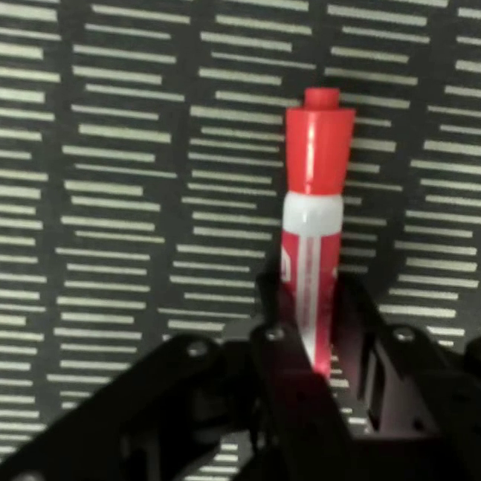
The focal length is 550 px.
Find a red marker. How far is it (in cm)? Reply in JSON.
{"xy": [319, 123], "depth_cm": 14.5}
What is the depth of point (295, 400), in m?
0.096
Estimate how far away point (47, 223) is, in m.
0.168
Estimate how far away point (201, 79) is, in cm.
15.6
